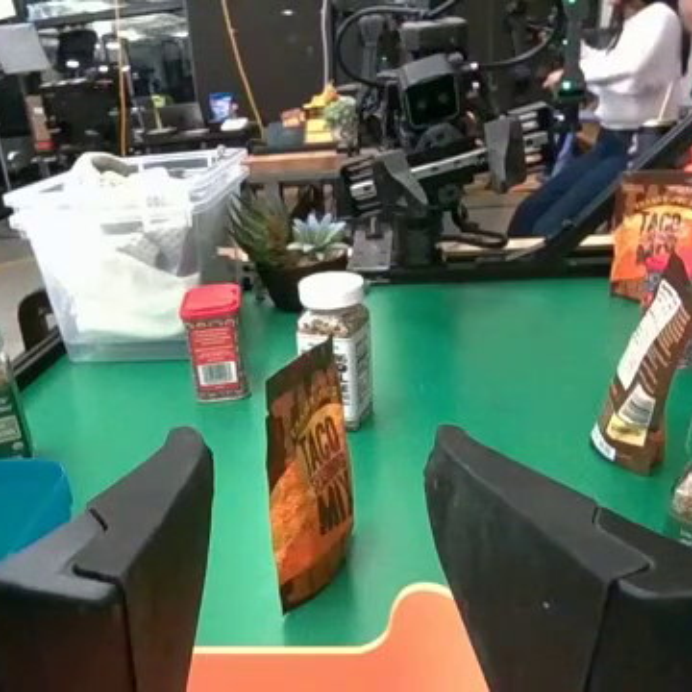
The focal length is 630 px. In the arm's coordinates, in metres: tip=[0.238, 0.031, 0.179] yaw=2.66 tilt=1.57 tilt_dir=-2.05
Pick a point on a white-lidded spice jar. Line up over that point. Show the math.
White-lidded spice jar: at (333, 289)
Where the gripper would land: below the image
Offset right in the image ≈ 0.032 m
Offset up in the image ≈ 0.316 m
Image right, in the arm's axes = (cos(yaw), sin(yaw)) = (cos(2.66), sin(2.66)) = (-0.886, 0.463)
Image up, in the arm's axes = (-sin(yaw), cos(yaw)) = (-0.463, -0.886)
Move = offset right × image right + offset up × image up = 0.032 × (-0.886, 0.463) + 0.316 × (-0.463, -0.886) = (-0.175, -0.265) m
Goal = tip + move = (0.238, 0.031) + (-0.175, -0.265) = (0.063, -0.234) m
Distance to move = √((-0.175)² + (-0.265)²) = 0.318 m
Lined up before the move (within 0.02 m)? 0.318 ≥ 0.02, so no
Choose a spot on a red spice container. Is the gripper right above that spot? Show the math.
Red spice container: at (212, 300)
Where the gripper would land: below the image
Offset right in the image ≈ -0.061 m
Offset up in the image ≈ 0.406 m
Image right, in the arm's axes = (cos(yaw), sin(yaw)) = (cos(2.66), sin(2.66)) = (-0.886, 0.463)
Image up, in the arm's axes = (-sin(yaw), cos(yaw)) = (-0.463, -0.886)
Move = offset right × image right + offset up × image up = -0.061 × (-0.886, 0.463) + 0.406 × (-0.463, -0.886) = (-0.134, -0.388) m
Goal = tip + move = (0.238, 0.031) + (-0.134, -0.388) = (0.104, -0.357) m
Distance to move = √((-0.134)² + (-0.388)²) = 0.410 m
Lined up (within 0.02 m)? 0.410 ≥ 0.02, so no
